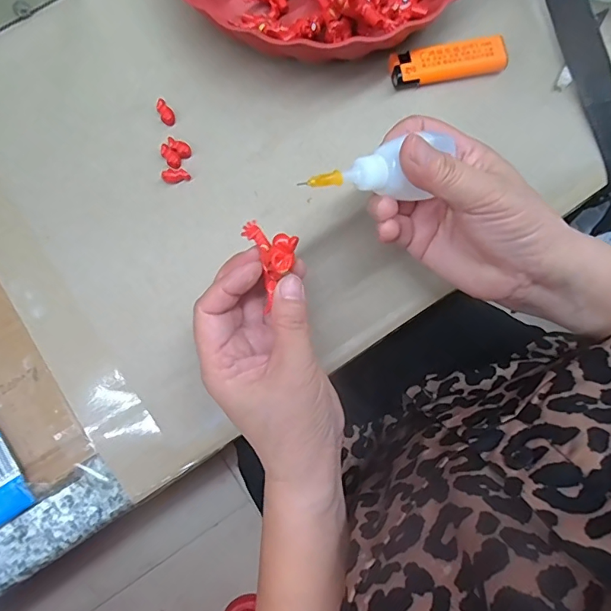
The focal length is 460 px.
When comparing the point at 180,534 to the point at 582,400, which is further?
the point at 180,534

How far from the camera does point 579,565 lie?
16.7 cm

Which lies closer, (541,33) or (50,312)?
(50,312)

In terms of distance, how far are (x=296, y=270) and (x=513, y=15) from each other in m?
0.278

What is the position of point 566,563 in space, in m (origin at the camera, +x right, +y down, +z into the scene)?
(0.097, 0.096, 0.170)

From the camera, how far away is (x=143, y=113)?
1.049 feet

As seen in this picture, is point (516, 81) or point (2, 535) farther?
point (516, 81)

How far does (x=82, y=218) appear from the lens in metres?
0.302

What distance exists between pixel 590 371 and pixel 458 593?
12.0cm

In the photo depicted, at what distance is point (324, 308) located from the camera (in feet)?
1.004

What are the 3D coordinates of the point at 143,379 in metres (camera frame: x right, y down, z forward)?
(-0.101, 0.046, 0.288)

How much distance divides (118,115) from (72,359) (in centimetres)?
16.9

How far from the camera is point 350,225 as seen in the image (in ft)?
1.018

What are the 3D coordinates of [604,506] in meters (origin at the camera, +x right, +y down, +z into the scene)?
(0.114, 0.076, 0.174)

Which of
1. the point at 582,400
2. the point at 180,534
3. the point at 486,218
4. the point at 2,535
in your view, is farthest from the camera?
the point at 180,534

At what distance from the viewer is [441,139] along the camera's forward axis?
0.244 meters

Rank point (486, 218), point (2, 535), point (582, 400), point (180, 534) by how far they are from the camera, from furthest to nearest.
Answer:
point (180, 534), point (2, 535), point (486, 218), point (582, 400)

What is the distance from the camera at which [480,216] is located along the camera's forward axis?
0.233 m

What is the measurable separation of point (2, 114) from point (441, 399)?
1.200ft

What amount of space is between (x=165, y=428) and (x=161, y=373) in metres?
0.034

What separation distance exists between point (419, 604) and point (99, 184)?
0.983ft

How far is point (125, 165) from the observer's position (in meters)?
0.312

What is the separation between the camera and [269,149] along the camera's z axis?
32.1cm
